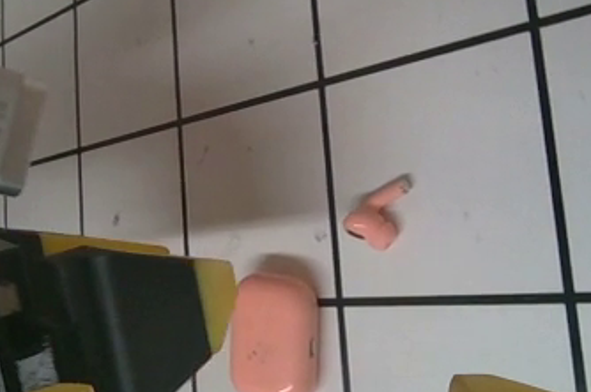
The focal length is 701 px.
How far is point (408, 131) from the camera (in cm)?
29.2
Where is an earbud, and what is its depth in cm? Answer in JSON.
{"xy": [377, 223], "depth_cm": 29.0}
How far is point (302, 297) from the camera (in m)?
0.310
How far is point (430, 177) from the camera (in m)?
0.284
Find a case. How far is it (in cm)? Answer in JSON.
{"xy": [276, 339], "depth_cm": 30.8}
